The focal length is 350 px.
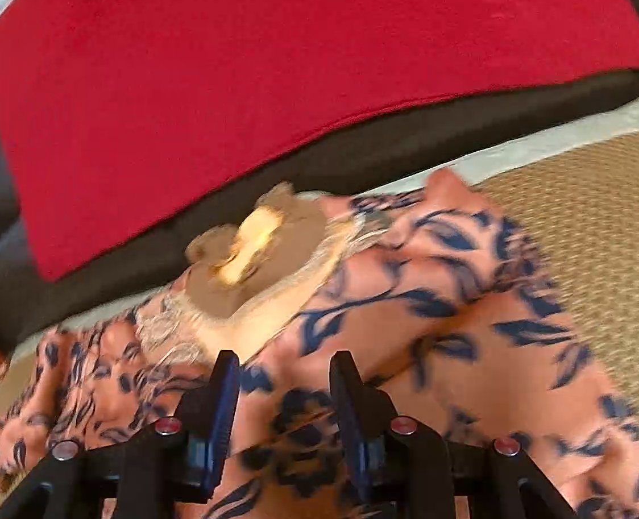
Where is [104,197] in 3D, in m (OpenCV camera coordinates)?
(-0.257, -0.077, 0.361)

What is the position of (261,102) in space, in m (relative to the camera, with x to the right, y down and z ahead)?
(-0.053, -0.153, 0.313)

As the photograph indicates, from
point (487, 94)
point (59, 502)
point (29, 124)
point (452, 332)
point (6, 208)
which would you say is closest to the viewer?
point (59, 502)

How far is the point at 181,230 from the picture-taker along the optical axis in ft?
1.249

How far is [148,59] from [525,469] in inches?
17.27

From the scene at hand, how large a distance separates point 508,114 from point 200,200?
1.096ft

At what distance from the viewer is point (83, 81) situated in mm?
322

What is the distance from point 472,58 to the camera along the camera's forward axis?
27.3 centimetres

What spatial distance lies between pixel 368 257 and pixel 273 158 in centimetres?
18.2

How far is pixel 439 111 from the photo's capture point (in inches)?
11.66

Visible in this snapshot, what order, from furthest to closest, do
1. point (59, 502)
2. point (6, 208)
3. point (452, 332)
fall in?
point (6, 208)
point (452, 332)
point (59, 502)

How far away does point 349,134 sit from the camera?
31.3cm

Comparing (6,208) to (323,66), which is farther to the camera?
(6,208)

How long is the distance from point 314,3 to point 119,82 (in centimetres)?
23.6

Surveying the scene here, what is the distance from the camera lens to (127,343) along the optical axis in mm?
291

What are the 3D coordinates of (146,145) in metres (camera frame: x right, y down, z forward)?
(-0.188, -0.129, 0.339)

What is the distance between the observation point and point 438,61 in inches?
10.98

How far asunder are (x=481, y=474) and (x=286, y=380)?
0.121m

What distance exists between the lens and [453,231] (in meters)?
0.188

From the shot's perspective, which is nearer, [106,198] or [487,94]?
[487,94]

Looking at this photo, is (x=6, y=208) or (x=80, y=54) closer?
(x=80, y=54)

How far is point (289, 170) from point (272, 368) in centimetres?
21.2

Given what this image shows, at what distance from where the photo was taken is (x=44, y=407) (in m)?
0.244
